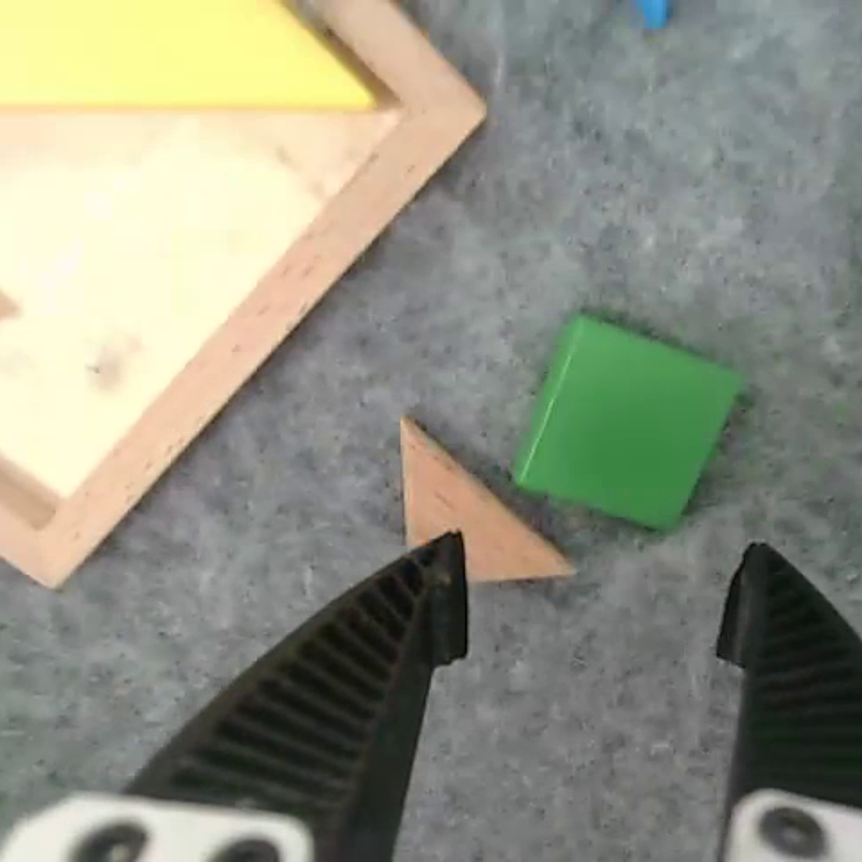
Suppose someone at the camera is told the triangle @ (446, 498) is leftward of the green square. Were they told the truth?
yes
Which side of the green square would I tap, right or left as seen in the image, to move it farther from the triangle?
left
